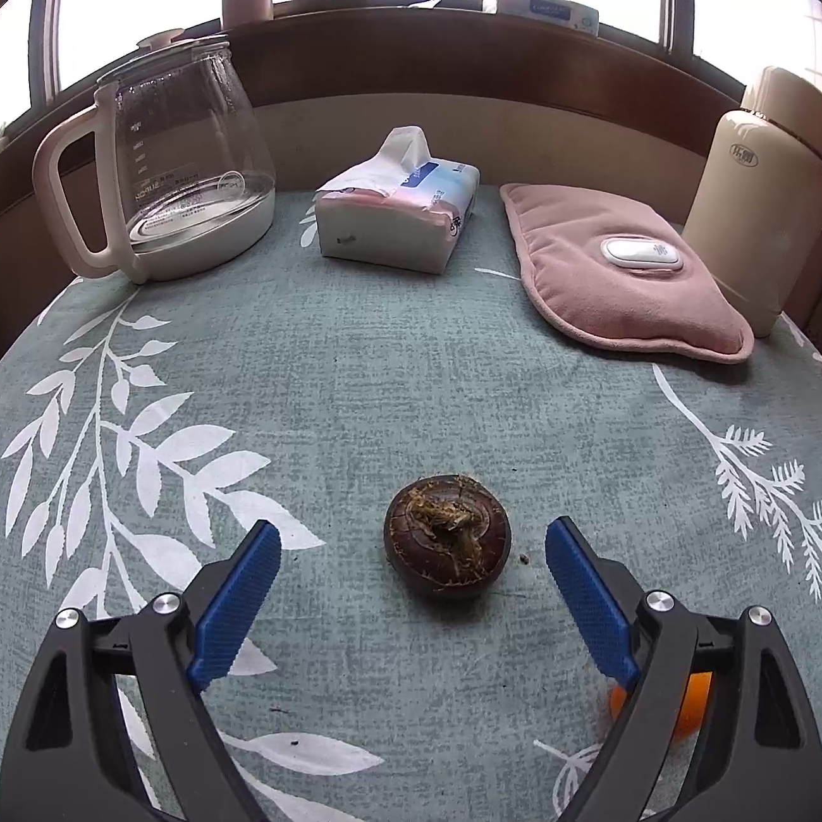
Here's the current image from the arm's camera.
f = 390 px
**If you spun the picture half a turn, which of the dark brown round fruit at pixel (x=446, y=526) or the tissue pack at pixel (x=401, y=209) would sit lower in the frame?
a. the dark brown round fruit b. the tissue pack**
b. the tissue pack

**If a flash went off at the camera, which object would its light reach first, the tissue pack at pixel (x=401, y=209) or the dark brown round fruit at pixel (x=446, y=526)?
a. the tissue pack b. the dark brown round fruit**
b. the dark brown round fruit

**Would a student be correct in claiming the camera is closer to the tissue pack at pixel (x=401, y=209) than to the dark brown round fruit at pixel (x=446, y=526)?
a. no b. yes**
a. no

